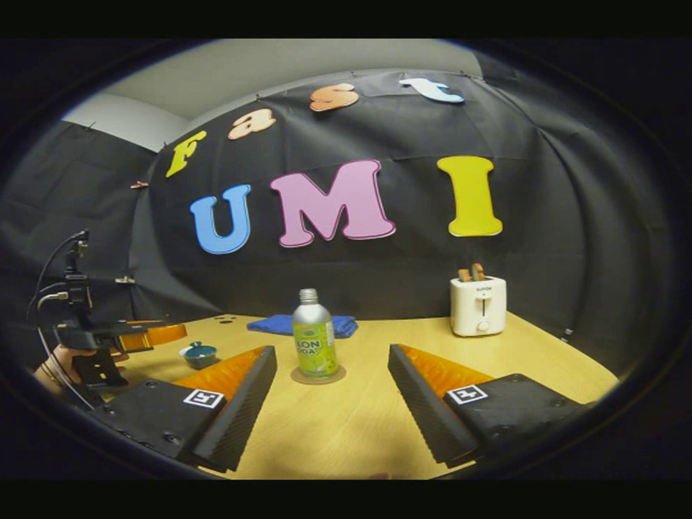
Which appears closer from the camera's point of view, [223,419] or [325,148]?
[223,419]

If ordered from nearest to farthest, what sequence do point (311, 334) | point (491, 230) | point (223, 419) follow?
point (223, 419) → point (311, 334) → point (491, 230)

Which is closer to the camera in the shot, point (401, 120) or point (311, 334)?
point (311, 334)

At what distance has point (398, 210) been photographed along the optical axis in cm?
70.4

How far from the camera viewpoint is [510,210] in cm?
61.8

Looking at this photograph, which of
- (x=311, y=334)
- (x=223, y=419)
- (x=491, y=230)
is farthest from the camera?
(x=491, y=230)

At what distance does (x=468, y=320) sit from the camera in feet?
1.601

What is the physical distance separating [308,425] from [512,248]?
0.756 metres

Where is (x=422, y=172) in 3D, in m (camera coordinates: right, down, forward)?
(0.245, -0.315, 0.682)

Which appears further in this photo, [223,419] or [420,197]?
[420,197]

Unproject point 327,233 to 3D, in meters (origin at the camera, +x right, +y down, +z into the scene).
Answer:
(-0.057, -0.095, 0.755)

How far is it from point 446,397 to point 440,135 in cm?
84.9

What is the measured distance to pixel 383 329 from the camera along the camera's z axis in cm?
63.4

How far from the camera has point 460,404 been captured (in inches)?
2.54

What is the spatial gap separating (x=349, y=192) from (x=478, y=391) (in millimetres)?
730

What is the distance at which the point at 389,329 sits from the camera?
62.3 cm

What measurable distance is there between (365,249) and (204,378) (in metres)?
0.665

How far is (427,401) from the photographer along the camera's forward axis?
0.075 meters

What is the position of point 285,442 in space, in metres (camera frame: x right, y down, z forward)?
(-0.062, 0.232, 0.183)

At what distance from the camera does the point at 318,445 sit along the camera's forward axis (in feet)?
0.588

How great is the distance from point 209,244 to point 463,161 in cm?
101.5

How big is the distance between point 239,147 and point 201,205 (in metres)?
0.335

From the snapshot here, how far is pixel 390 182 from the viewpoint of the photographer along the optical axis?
2.318 feet
